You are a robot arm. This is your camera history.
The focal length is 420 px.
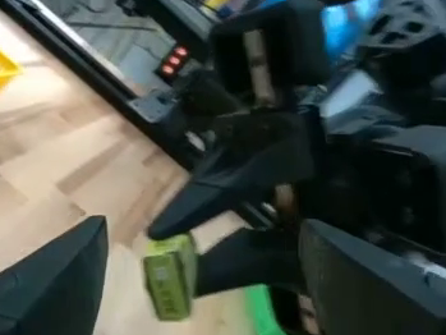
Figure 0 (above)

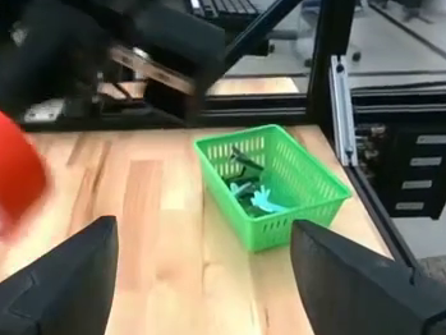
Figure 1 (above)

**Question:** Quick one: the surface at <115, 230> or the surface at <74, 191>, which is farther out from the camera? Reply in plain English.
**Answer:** Of the surface at <74, 191> and the surface at <115, 230>, the more remote from the camera is the surface at <74, 191>.

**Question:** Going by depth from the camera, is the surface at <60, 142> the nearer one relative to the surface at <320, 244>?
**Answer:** no

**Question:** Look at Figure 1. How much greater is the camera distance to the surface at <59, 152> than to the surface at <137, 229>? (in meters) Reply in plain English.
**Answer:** Measured from the camera, the surface at <59, 152> sits behind the surface at <137, 229> by 0.122 m.

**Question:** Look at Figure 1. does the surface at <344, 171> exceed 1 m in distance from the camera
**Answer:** no

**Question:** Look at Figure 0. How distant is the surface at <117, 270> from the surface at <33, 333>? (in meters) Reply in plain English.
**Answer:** The Euclidean distance from the surface at <33, 333> to the surface at <117, 270> measures 0.351 m.

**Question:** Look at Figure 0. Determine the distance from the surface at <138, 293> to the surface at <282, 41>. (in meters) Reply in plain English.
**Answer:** The distance from the surface at <138, 293> to the surface at <282, 41> is 0.277 m.

